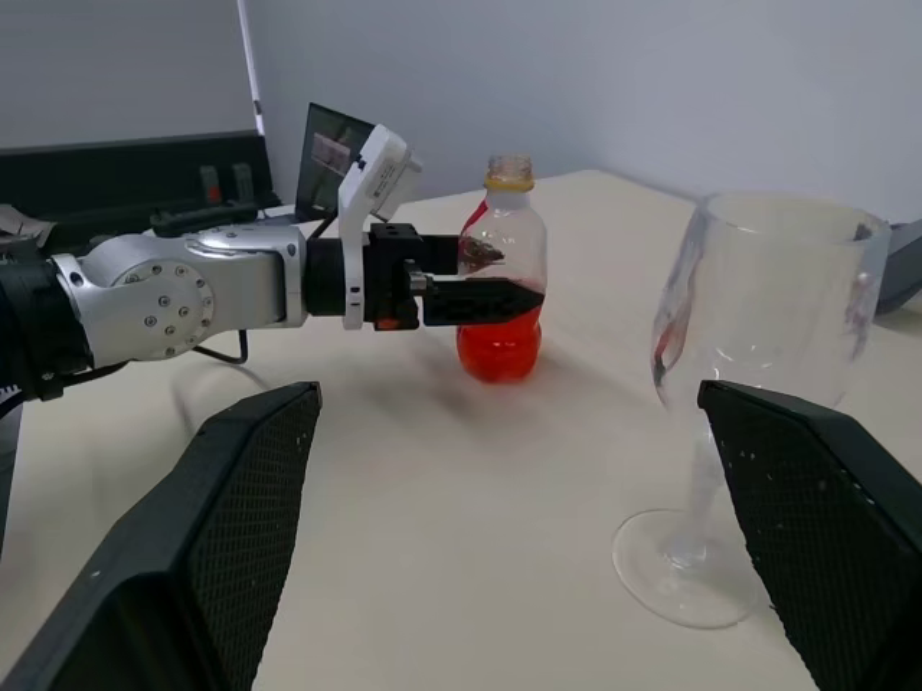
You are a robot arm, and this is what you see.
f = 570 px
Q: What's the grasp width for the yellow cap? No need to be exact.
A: 3 cm
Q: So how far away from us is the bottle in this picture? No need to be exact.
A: 40 cm
